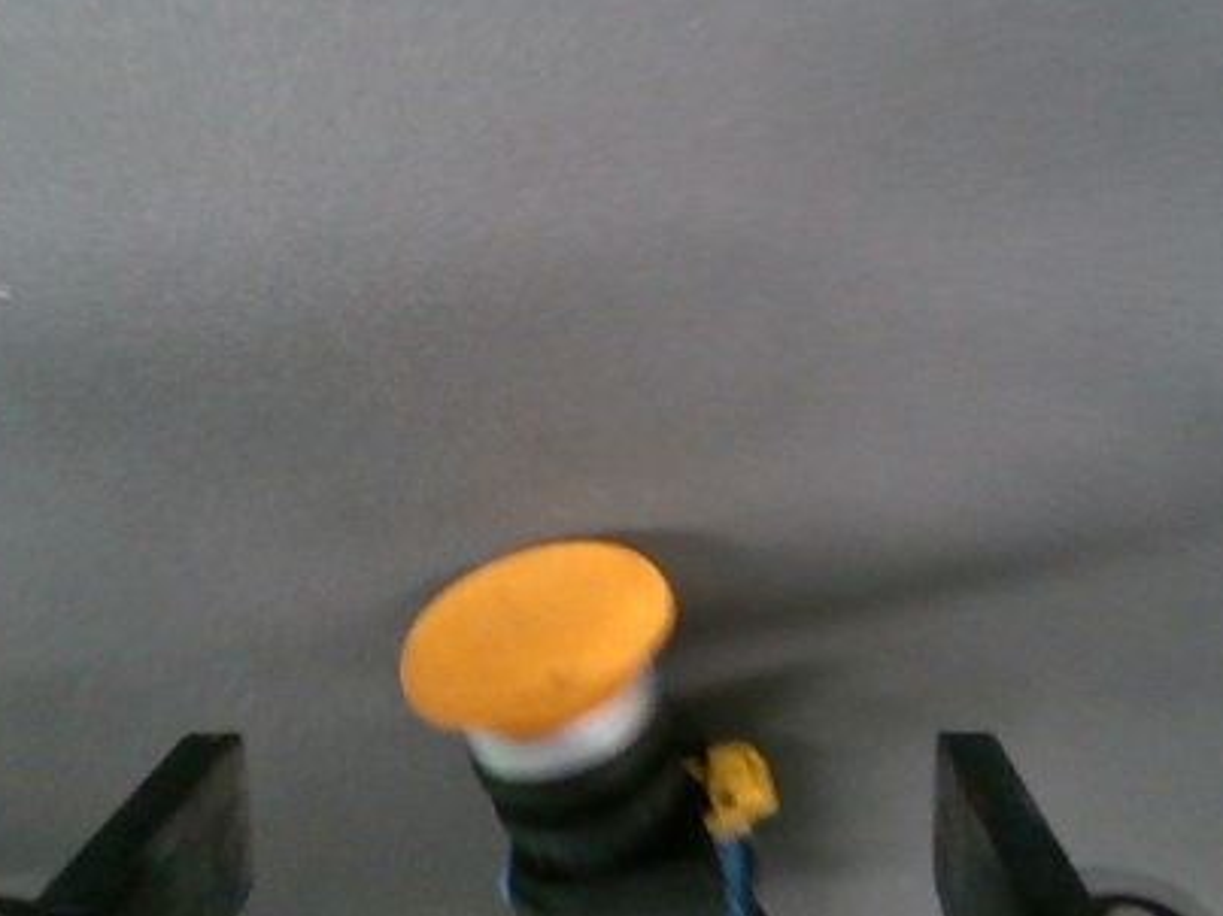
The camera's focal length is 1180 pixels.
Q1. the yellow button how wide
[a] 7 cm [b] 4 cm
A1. [b]

